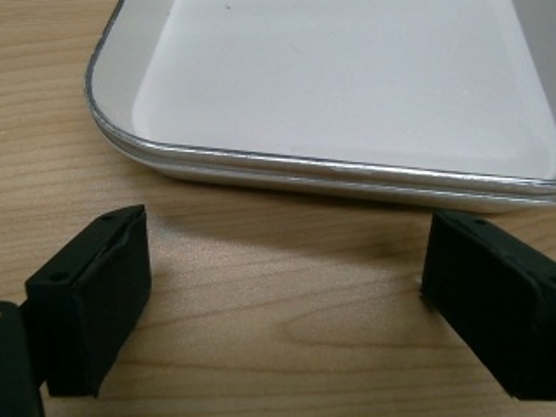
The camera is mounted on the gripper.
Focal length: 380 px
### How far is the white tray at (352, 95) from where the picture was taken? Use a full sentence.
Measured from the camera, the white tray at (352, 95) is 13.2 centimetres away.

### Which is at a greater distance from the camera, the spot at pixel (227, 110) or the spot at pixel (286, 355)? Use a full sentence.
Of the spot at pixel (227, 110) and the spot at pixel (286, 355), the one sitting further away is the spot at pixel (227, 110).

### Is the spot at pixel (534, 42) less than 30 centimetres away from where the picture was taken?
yep

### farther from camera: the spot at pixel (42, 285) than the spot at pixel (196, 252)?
nope

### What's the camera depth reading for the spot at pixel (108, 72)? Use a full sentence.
The camera sees the spot at pixel (108, 72) at a depth of 11.4 centimetres.

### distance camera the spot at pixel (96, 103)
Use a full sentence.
Measured from the camera, the spot at pixel (96, 103) is 10.2 centimetres away.

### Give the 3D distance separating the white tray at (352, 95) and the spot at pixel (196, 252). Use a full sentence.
The distance from the white tray at (352, 95) to the spot at pixel (196, 252) is 7.5 centimetres.

